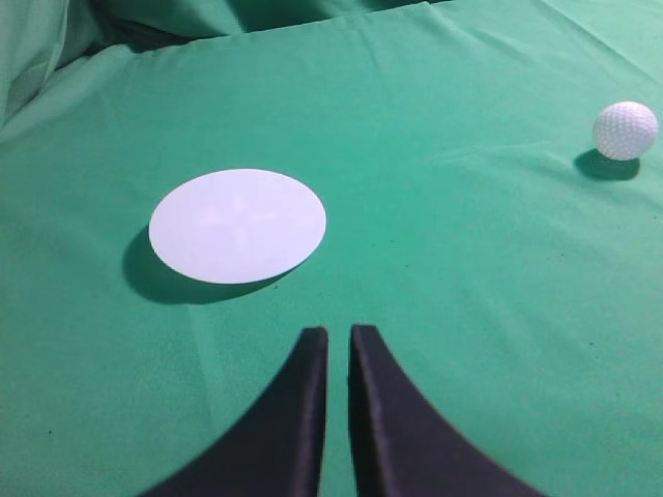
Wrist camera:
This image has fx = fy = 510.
Aiming the tool tip at the ball without moving forward requires nineteen centimetres right and two centimetres up.
